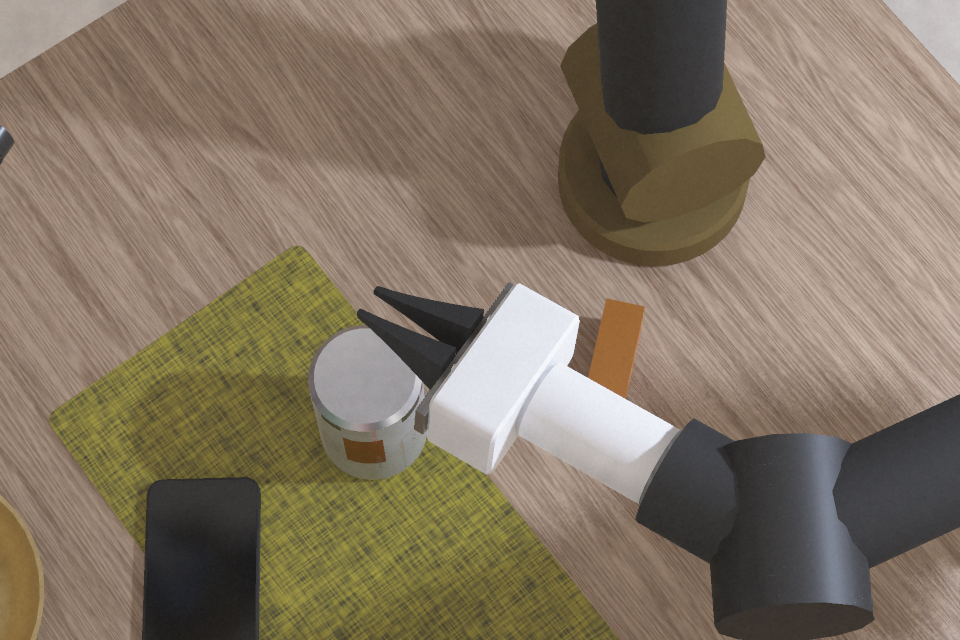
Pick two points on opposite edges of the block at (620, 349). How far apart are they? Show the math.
Real size: about 2.7 cm
Opposite edges: (596, 344), (635, 352)
Size in pixels = sqrt((635 - 596)^2 + (352 - 344)^2) = 40 px
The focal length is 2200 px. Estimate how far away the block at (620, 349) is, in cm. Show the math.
Distance from the camera = focal length * real size / size in pixels = 2200 * 2.7 / 40 = 148.5 cm
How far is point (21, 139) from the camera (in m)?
1.617
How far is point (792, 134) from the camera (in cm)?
161.1
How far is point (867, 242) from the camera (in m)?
1.578
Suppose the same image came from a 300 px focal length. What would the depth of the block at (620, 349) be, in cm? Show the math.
Distance from the camera = focal length * real size / size in pixels = 300 * 2.7 / 40 = 20.2 cm
